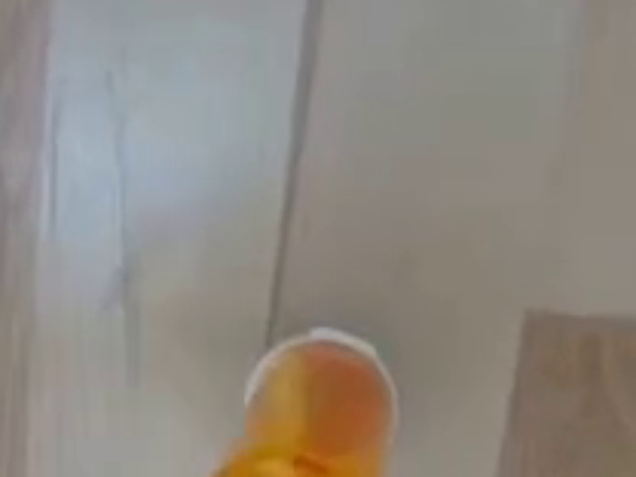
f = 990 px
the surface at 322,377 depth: 15.5 cm
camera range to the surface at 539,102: 16.8 cm
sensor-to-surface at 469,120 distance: 17.0 cm
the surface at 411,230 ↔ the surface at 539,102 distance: 2.9 cm
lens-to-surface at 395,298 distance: 17.3 cm
